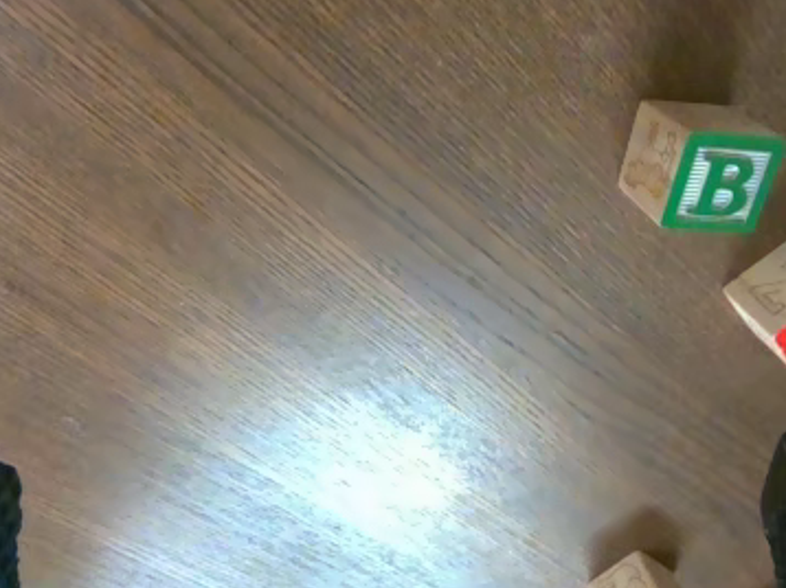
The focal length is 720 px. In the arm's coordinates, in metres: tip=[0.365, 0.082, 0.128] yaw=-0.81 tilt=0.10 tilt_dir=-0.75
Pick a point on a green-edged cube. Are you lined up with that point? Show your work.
Green-edged cube: pixel (703, 161)
Going straight down, the gripper lands at: (324, 154)
Gap right in the picture ≈ 0.104 m
Gap up in the picture ≈ 0.006 m
Picture right, in the arm's axes = (cos(yaw), sin(yaw)) = (cos(-0.81), sin(-0.81)) = (0.689, -0.724)
Picture up, in the arm's axes = (-sin(yaw), cos(yaw)) = (0.724, 0.689)
Move = gap right × picture right + gap up × picture up = 0.104 × (0.689, -0.724) + 0.006 × (0.724, 0.689) = (0.076, -0.071) m
Goal = tip + move = (0.365, 0.082) + (0.076, -0.071) = (0.441, 0.011) m
Length of the move = √(0.076² + (-0.071)²) = 0.104 m
Lined up (within 0.02 m)? 0.104 ≥ 0.02, so no
